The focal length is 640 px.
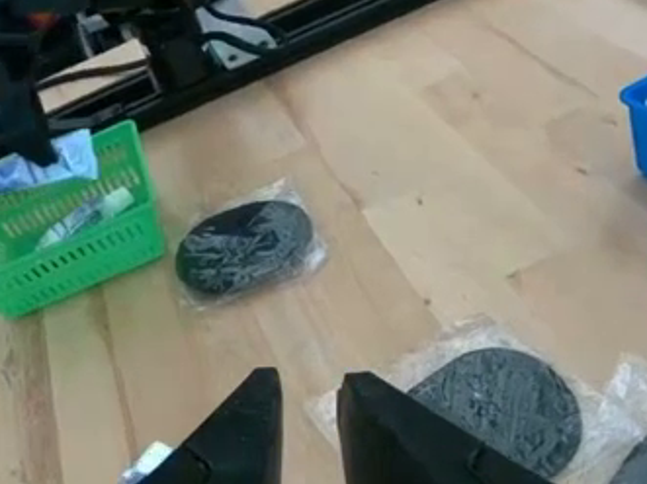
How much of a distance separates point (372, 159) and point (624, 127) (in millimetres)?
165

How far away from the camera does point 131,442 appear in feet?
1.143

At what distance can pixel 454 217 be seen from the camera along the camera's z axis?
42.1cm

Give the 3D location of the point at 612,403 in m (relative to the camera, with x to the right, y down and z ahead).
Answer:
(0.138, 0.078, 0.316)

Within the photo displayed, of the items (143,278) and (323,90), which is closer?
(143,278)

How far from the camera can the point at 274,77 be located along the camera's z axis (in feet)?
1.927

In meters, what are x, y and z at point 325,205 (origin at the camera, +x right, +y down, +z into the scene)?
(0.000, -0.025, 0.453)

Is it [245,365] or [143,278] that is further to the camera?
[143,278]

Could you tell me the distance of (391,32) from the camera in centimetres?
59.3

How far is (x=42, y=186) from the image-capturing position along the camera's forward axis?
0.476m

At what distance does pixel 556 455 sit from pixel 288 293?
17.9 centimetres

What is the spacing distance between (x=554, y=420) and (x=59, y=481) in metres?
0.267

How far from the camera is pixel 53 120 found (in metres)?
0.572

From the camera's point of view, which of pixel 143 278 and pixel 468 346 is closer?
pixel 468 346

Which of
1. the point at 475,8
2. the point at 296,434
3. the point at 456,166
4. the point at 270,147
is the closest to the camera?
the point at 296,434

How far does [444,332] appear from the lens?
0.362 meters

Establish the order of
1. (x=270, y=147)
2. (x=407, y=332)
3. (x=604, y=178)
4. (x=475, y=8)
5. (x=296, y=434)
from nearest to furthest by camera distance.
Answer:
(x=296, y=434)
(x=407, y=332)
(x=604, y=178)
(x=270, y=147)
(x=475, y=8)

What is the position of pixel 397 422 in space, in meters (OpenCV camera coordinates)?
(0.009, 0.024, 0.082)

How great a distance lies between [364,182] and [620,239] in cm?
16.6

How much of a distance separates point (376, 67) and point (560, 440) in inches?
14.07

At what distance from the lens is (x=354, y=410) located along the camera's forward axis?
0.304 feet

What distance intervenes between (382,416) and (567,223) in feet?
1.131

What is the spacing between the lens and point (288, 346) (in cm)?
37.6
